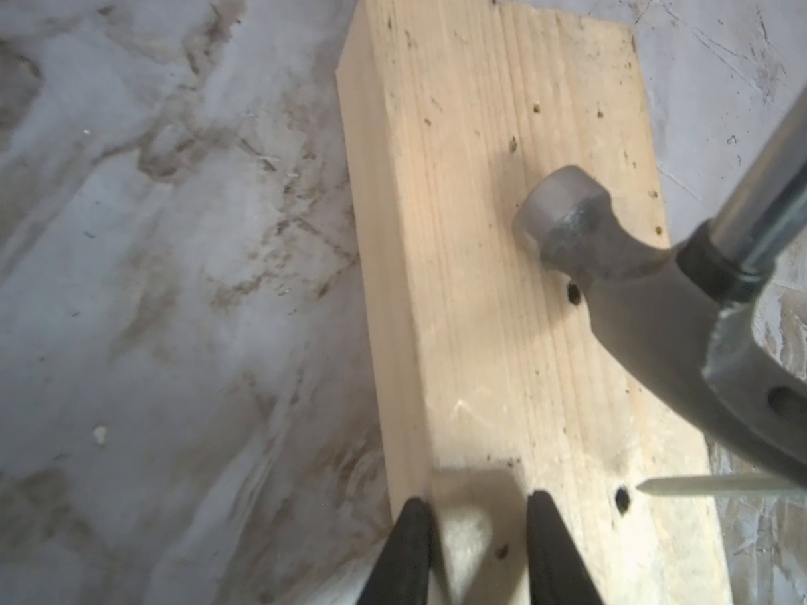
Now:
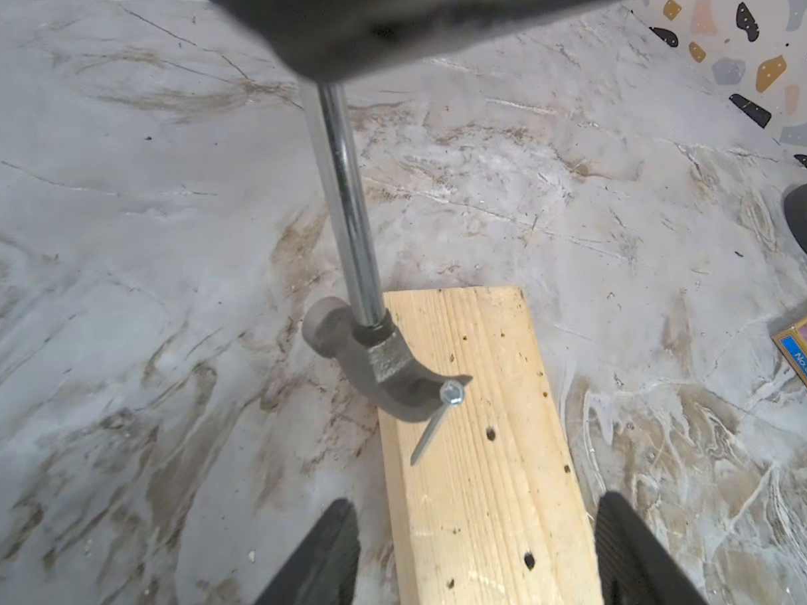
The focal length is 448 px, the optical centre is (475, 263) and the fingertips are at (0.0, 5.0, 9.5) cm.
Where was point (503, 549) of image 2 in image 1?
[582, 483]
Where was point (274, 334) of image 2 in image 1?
[180, 31]
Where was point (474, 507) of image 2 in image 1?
[543, 417]
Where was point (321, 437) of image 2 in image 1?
[258, 251]
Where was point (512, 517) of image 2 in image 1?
[601, 432]
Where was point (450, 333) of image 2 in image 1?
[512, 96]
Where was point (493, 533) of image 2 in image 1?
[572, 461]
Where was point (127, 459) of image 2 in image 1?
out of view
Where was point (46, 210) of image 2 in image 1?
out of view
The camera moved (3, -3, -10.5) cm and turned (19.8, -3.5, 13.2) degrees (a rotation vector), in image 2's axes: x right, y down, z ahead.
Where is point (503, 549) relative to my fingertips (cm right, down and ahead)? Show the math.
Match in image 1: (582, 483)
Lens distortion: small
Corrected for the turn = (582, 483) rotated by (-19.8, 3.5, -13.2) degrees = (730, 685)
Disparity in x = 730 − 503 = 227 px
Pixels from centre = 730 − 475 = 255 px
Depth = (focal length × move right − pixels from centre × move ahead) ÷ disparity = (448 × 3 − 255 × (-10.5)) ÷ 227 = (1344 − (-2677.5)) ÷ 227 = 4021.5 ÷ 227 = 17.7 cm
Right of the camera ≈ 1.1 cm
Down from the camera ≈ 10.6 cm
From the fingertips = (right, down, depth) − fingertips = (1.1, 10.6, 17.7) − (0.0, 5.0, 9.5) = (1.1, 5.6, 8.2) cm
Would closing now pinch that exact spot? no
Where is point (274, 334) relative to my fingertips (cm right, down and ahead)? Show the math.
Match in image 1: (180, 31)
Lens distortion: small, but non-square pixels can throw off triangulation
Estimated depth ≈ 23.4 cm
Right of the camera ≈ -10.5 cm
Down from the camera ≈ 3.4 cm
From the fingertips = (right, down, depth) − fingertips = (-10.5, 3.4, 23.4) − (0.0, 5.0, 9.5) = (-10.5, -1.6, 13.9) cm
Would closing now pinch that exact spot? no
